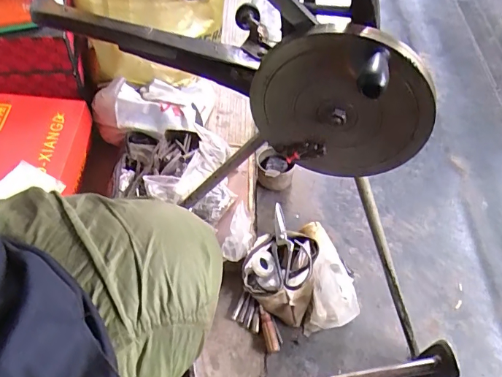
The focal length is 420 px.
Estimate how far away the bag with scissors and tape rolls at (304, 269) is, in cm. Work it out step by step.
Edges: (280, 204), (280, 319)
Physical size: about 21.0 cm
Apparent size = 319 - 204 = 115 px
Distance from the camera = focal length * physical size / apparent size = 420 * 21.0 / 115 = 76.7 cm
